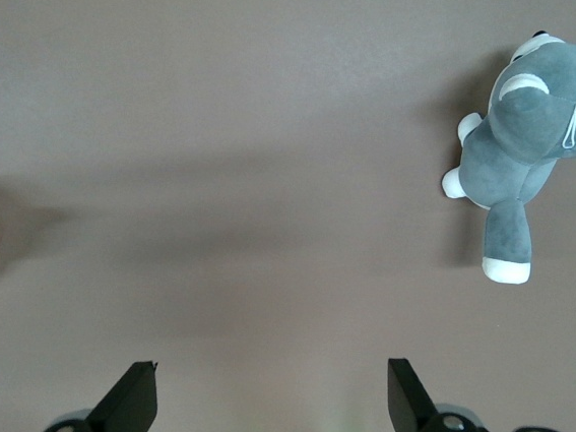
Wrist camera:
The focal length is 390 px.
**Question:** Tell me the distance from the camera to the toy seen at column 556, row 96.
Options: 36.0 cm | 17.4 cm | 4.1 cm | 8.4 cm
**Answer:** 36.0 cm

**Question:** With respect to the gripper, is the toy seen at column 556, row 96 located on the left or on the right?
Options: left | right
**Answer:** right

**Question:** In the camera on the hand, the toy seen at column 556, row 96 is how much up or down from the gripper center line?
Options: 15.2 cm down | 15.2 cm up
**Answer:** 15.2 cm up

